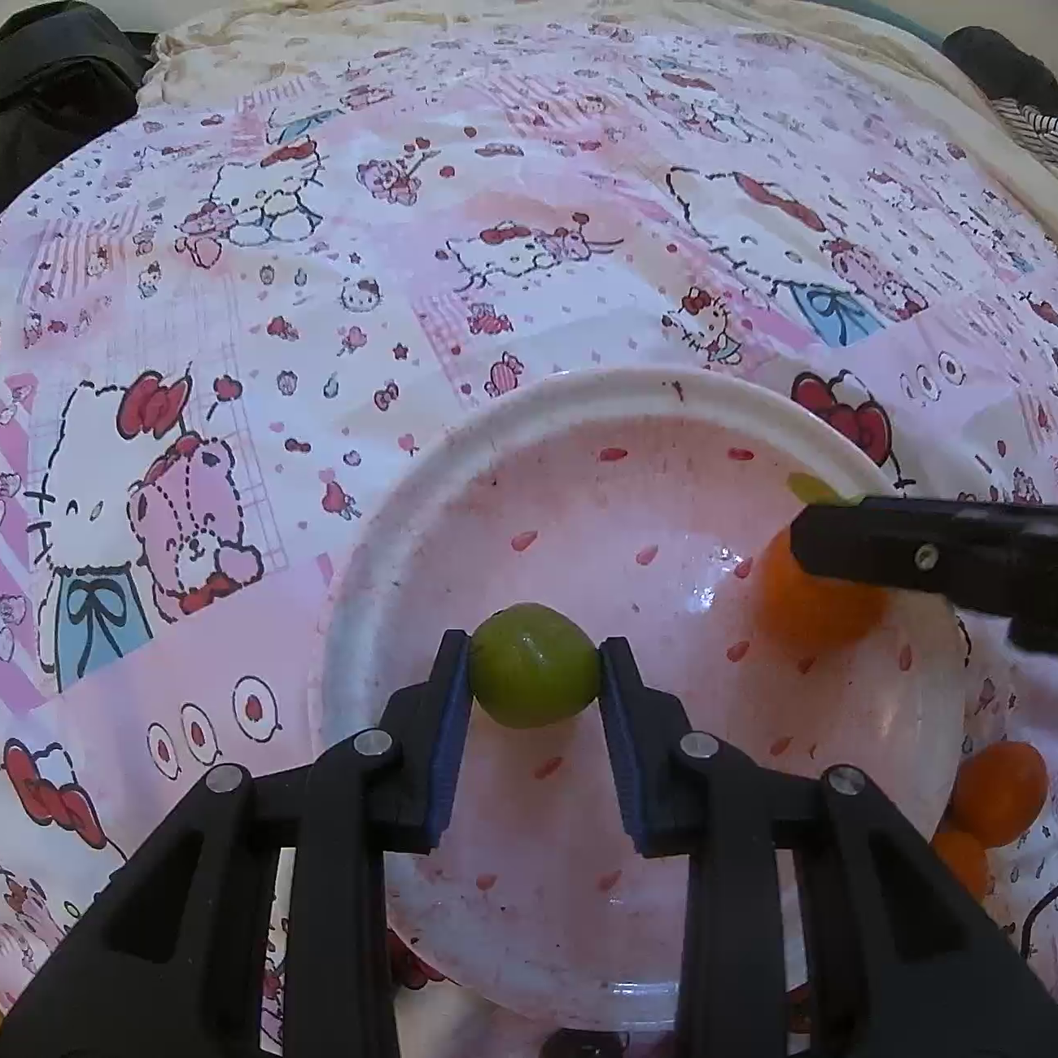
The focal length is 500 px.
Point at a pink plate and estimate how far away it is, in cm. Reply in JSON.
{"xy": [622, 497], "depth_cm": 15.9}
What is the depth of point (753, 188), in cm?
21.9
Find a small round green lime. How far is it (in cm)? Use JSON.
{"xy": [536, 670], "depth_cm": 10.4}
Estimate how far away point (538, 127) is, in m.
0.243
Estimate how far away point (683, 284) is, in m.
0.180
